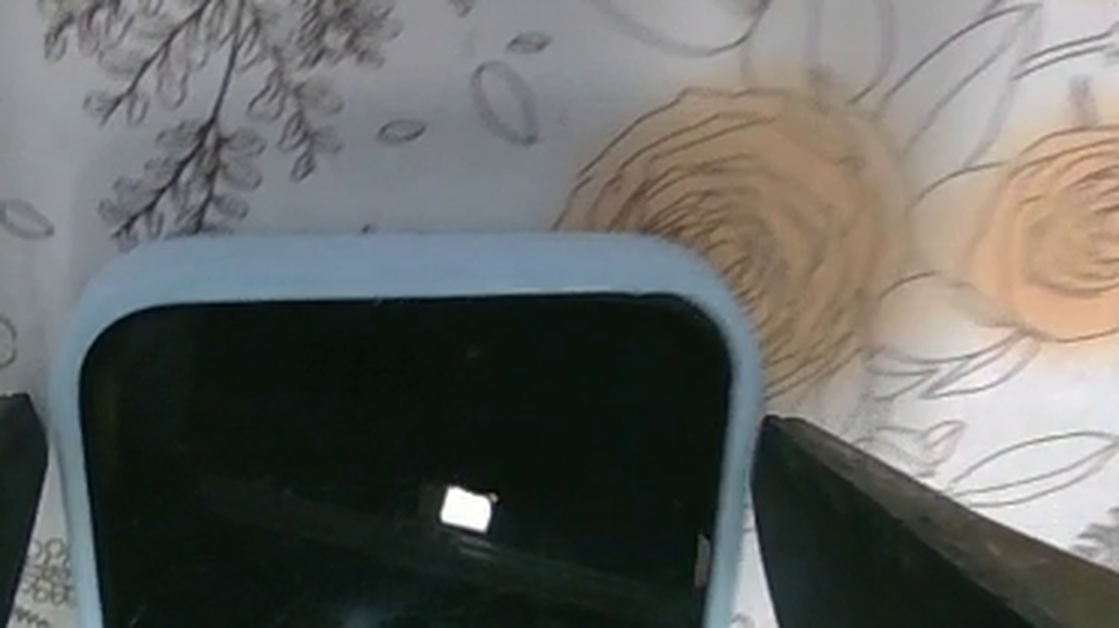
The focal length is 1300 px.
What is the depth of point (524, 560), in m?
0.148
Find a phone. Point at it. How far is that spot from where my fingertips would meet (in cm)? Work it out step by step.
Where the fingertips would meet: at (381, 447), depth ≈ 14.9 cm
Phone: at (407, 479), depth ≈ 14.4 cm
Ahead = object depth − fingertip depth = 14.4 − 14.9 = -0.5 cm
Right of the fingertips ≈ 0.3 cm
Down from the fingertips ≈ 0.3 cm
Total distance = √(ahead² + right² + down²) = √((-0.5)² + 0.3² + 0.3²) = 0.7 cm
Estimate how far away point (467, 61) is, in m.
0.135
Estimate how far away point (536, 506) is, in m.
0.146
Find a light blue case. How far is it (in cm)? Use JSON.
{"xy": [221, 268], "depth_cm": 13.9}
